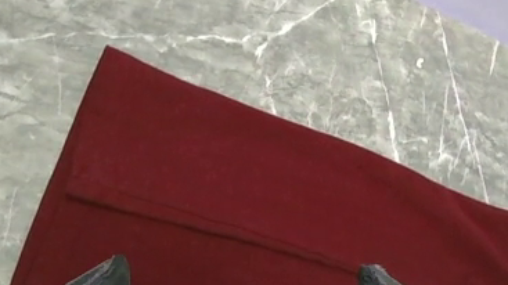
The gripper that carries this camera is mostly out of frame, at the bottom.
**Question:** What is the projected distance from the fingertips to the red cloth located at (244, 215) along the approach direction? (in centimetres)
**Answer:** 17.4cm

